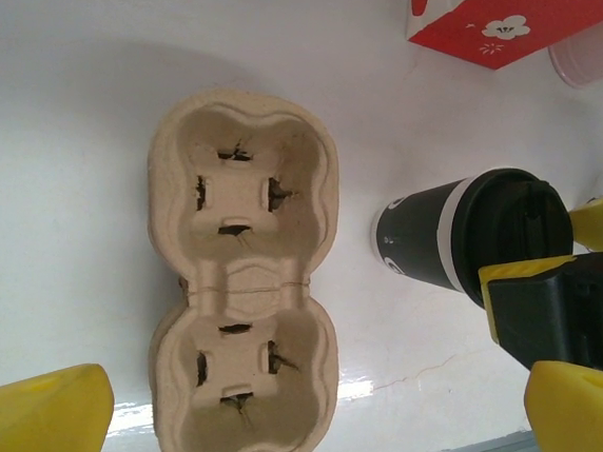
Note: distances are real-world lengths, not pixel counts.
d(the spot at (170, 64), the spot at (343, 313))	22.3 centimetres
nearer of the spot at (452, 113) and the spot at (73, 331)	the spot at (73, 331)
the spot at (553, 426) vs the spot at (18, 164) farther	the spot at (18, 164)
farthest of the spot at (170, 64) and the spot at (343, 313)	the spot at (343, 313)
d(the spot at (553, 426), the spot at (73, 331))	26.1 centimetres
